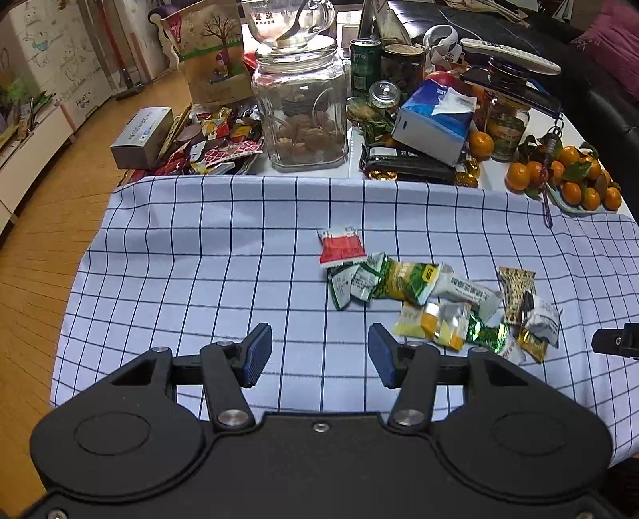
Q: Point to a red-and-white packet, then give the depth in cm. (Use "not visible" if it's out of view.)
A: [342, 248], 31 cm
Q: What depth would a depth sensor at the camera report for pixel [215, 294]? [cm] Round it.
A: 33
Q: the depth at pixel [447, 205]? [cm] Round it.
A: 35
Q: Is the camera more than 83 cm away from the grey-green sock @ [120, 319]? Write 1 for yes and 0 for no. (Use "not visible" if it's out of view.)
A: not visible
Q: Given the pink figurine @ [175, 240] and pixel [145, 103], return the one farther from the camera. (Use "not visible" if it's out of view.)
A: not visible
